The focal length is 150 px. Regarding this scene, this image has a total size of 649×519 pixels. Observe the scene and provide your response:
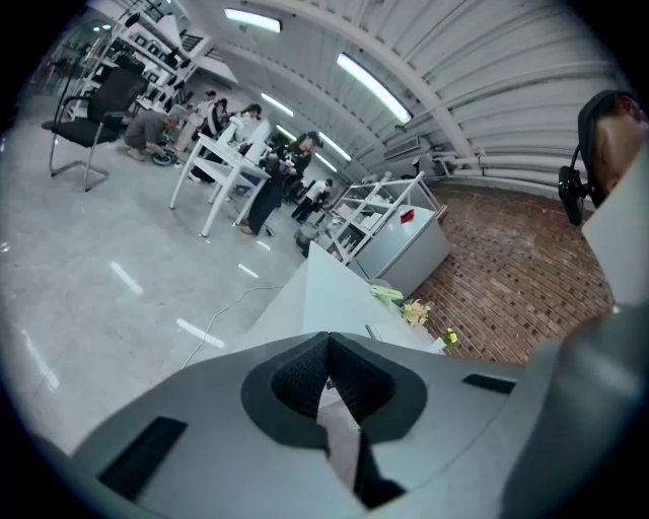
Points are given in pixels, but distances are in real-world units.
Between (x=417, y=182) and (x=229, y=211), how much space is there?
2.617 meters

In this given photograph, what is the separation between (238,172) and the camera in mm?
1104

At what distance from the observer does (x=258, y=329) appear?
684 mm

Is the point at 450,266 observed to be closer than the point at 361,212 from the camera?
Yes

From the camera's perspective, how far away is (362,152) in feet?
12.579

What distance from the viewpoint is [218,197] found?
3.766ft

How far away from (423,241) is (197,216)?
7.801ft

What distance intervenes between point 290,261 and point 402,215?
1589 mm

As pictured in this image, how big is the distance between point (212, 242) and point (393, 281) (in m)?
1.821

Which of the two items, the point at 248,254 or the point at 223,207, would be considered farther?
the point at 223,207

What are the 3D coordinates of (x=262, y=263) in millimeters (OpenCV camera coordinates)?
(-736, 68, 1681)

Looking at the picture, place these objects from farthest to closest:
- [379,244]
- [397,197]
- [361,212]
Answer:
[361,212], [397,197], [379,244]

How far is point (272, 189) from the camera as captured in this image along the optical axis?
1.806 meters

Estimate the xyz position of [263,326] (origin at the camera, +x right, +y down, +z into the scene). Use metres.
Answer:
(-0.286, 0.317, 0.631)

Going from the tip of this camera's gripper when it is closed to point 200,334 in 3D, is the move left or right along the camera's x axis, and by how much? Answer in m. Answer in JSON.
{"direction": "left", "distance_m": 0.714}

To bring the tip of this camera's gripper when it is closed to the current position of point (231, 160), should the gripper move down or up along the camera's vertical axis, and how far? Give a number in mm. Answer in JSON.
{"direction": "up", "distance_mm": 869}

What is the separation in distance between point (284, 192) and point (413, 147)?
2.179 m

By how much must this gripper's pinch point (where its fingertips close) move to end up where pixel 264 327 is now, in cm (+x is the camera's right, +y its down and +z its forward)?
(-28.0, 25.7, 49.9)

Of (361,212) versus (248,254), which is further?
(361,212)

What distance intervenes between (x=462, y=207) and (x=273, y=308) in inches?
94.55

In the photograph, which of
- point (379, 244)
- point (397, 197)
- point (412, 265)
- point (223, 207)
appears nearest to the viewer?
point (412, 265)

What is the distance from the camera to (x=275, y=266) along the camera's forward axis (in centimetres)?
182.2

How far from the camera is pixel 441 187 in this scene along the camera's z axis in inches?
82.14

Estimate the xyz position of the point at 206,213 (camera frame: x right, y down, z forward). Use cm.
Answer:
(-148.2, -54.2, 157.6)

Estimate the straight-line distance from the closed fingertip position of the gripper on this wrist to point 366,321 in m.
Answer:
0.388

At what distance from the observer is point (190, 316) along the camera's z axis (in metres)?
0.688

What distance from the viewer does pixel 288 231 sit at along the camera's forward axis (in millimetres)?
3274
